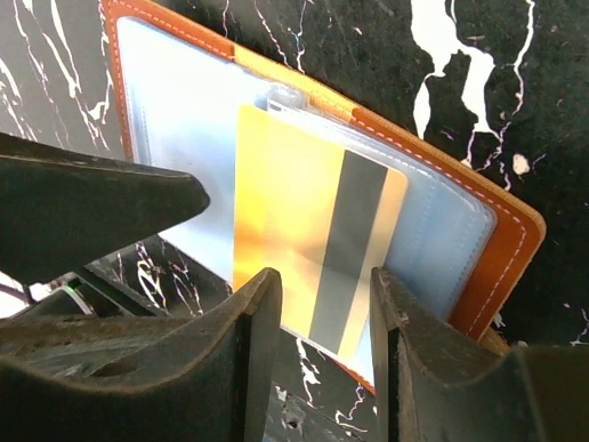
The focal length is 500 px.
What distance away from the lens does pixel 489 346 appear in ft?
0.44

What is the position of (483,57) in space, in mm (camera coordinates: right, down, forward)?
(40, -35, 102)

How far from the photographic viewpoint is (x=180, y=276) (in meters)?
0.27

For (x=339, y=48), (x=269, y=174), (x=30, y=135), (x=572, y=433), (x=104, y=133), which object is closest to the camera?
(x=572, y=433)

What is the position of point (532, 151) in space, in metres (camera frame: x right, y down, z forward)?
(0.052, -0.015, 0.103)

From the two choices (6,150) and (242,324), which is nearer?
(242,324)

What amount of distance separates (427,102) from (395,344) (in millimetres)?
59

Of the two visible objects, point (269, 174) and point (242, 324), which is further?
point (269, 174)

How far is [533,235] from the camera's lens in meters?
0.11

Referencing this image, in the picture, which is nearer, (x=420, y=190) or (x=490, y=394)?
(x=490, y=394)

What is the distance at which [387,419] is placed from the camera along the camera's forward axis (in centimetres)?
10.3

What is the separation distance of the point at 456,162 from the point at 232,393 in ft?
0.24

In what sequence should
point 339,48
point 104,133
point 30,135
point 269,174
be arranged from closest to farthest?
point 339,48
point 269,174
point 104,133
point 30,135

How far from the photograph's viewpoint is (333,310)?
169 mm

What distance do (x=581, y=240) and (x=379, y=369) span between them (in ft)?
0.18

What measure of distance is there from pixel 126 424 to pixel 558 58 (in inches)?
3.72

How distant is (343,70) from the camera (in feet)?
0.43

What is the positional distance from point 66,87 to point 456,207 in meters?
0.22

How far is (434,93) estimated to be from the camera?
0.11 metres

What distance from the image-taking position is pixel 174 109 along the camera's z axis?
0.574 ft

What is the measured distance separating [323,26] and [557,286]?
0.289 ft

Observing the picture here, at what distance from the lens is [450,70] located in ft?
0.36

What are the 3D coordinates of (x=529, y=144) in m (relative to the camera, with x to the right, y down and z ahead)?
(0.051, -0.017, 0.103)
